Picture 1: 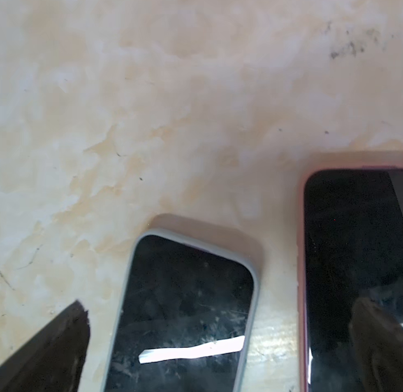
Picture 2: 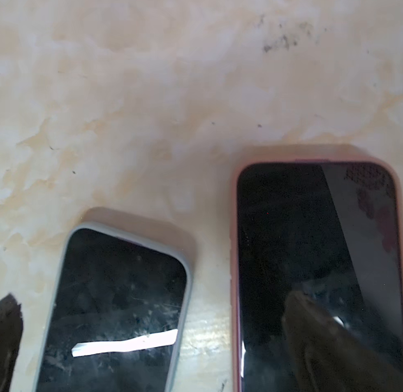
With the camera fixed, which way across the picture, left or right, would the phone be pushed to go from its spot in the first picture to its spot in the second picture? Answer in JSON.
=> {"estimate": "left"}
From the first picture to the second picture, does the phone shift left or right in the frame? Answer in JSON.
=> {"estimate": "left"}
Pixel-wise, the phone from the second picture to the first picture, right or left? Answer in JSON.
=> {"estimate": "right"}
